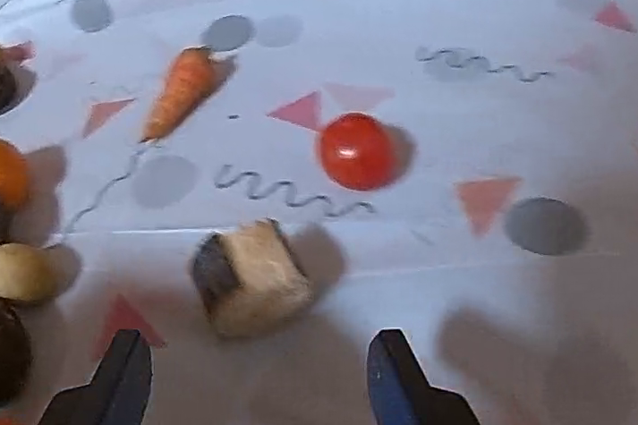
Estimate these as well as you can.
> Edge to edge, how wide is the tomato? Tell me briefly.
Around 3.0 cm, I'd say.
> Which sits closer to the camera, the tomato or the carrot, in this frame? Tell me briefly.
The tomato is closer.
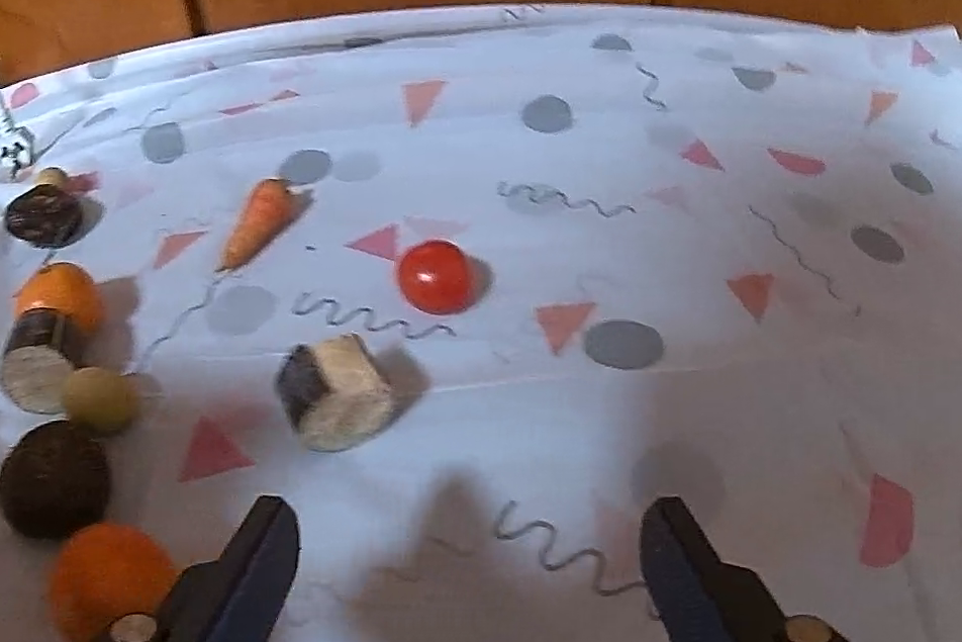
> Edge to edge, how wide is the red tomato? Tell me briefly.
Around 2.9 cm, I'd say.
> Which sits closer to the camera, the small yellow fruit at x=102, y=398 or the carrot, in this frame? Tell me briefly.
The small yellow fruit is closer.
